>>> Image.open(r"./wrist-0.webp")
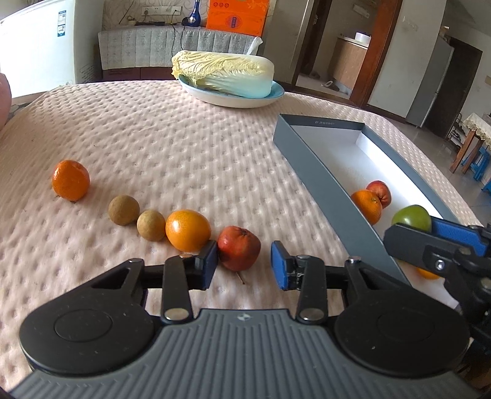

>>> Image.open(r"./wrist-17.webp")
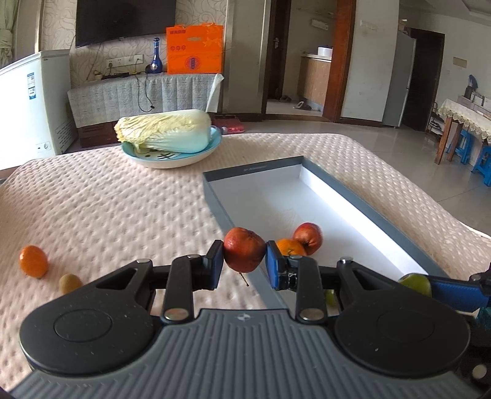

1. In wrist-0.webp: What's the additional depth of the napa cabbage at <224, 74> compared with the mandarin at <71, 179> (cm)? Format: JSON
{"answer_cm": 20.5}
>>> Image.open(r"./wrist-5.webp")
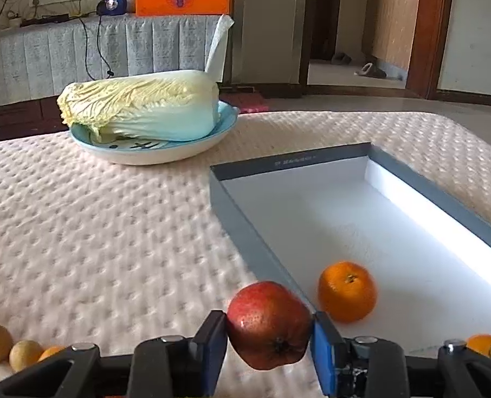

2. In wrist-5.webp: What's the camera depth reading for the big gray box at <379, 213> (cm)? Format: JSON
{"answer_cm": 36.1}
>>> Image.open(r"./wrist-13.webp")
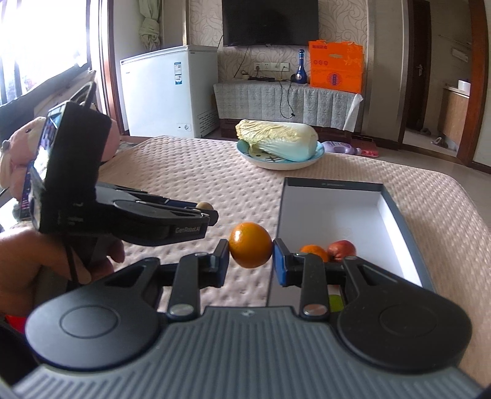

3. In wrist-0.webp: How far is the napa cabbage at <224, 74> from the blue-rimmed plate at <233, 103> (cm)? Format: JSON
{"answer_cm": 6.8}
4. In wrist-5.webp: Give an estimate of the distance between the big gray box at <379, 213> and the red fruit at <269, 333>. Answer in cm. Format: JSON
{"answer_cm": 25.6}
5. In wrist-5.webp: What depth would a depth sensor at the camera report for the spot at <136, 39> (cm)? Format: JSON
{"answer_cm": 159.2}
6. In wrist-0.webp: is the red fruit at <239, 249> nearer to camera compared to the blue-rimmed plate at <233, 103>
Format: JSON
{"answer": true}
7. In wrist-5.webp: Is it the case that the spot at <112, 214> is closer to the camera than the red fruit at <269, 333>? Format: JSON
{"answer": false}
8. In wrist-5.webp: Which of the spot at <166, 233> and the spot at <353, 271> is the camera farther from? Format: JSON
{"answer": "spot at <166, 233>"}
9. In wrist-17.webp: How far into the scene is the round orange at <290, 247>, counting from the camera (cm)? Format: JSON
{"answer_cm": 21.4}
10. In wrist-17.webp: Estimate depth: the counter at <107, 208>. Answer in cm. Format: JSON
{"answer_cm": 29.0}
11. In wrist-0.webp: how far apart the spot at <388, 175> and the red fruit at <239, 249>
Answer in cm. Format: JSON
{"answer_cm": 29.0}
